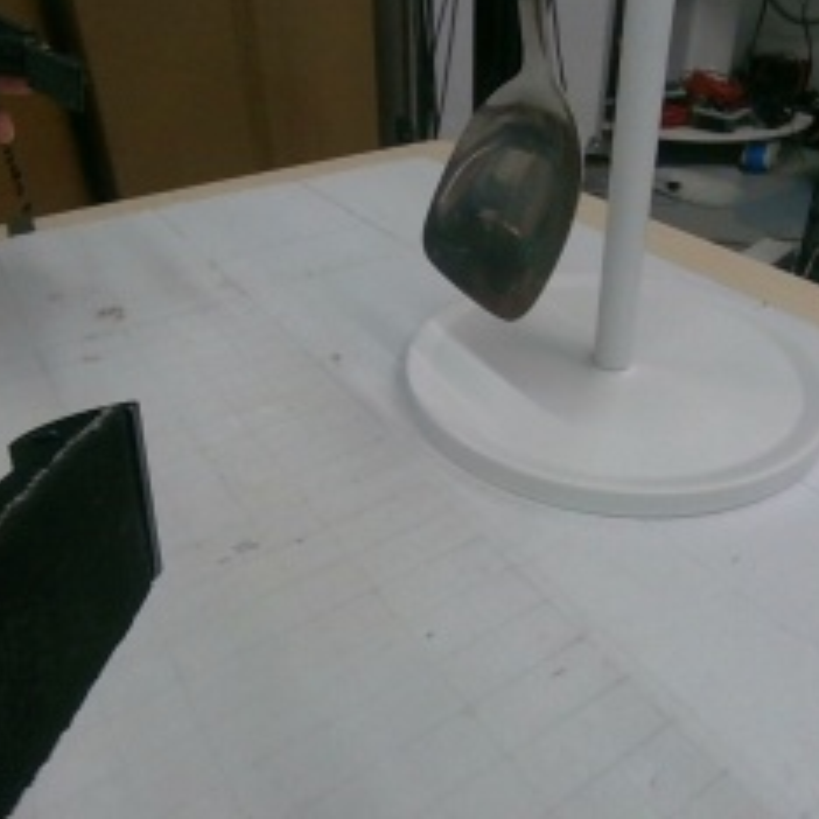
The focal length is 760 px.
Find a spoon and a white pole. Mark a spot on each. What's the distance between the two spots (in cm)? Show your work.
Spoon: pixel (498, 222), depth ≈ 30.4 cm
White pole: pixel (638, 145), depth ≈ 32.3 cm
Offset in the image plane ≈ 7.2 cm
Depth offset = 32.3 − 30.4 = 1.9 cm
Distance = √(offset in the image plane² + depth offset²) = √(7.2² + 1.9²) = 7.4 cm
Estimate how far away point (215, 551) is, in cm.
29.5
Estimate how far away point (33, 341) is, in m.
0.449
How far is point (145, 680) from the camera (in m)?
0.245
